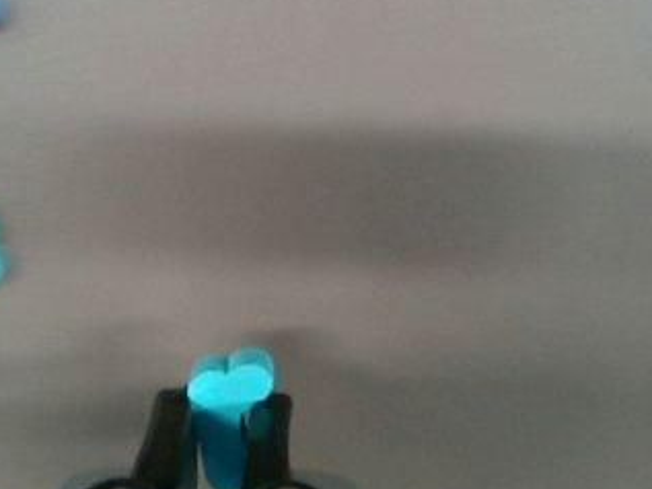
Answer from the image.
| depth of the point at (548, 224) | 19 cm |
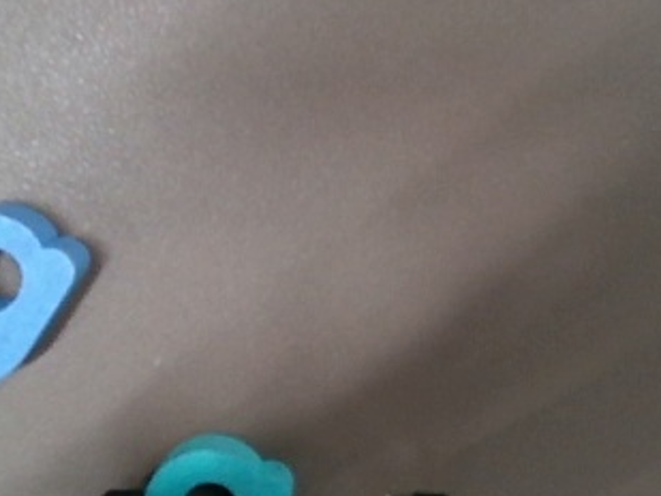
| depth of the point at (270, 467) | 15 cm |
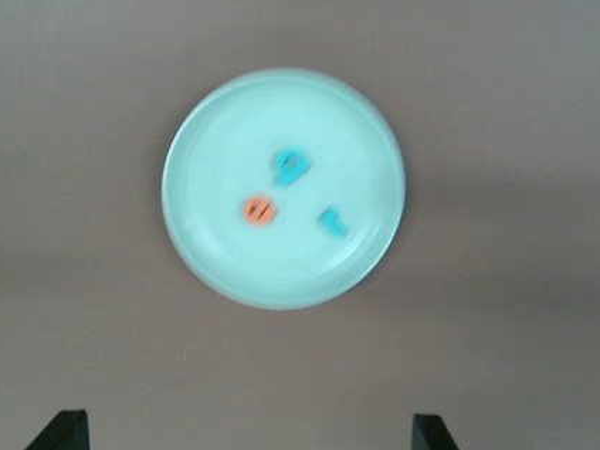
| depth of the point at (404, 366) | 52 cm |
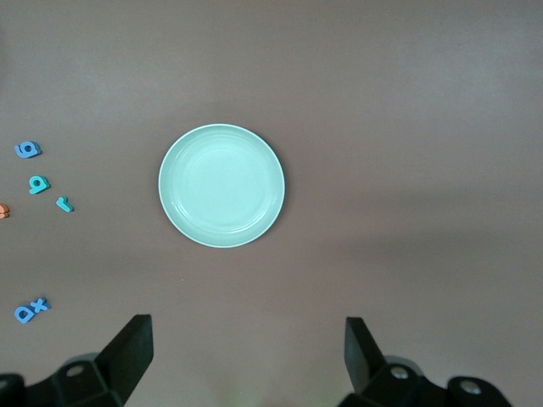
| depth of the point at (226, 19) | 48 cm |
